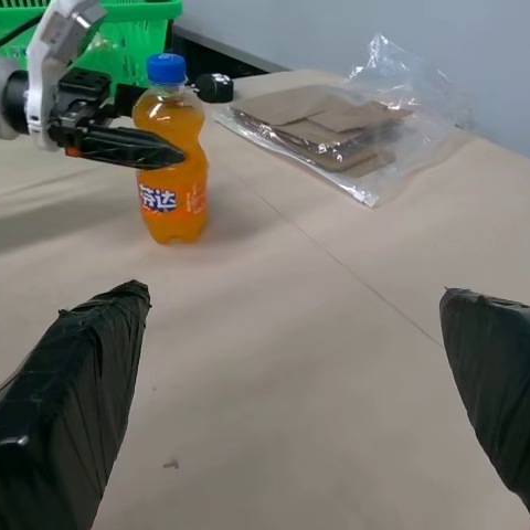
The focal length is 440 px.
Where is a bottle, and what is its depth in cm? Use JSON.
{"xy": [169, 110], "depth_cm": 31.5}
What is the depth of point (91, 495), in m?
0.068
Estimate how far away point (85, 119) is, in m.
0.310
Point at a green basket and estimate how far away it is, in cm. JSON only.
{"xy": [135, 28], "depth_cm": 62.0}
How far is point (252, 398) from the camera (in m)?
0.265
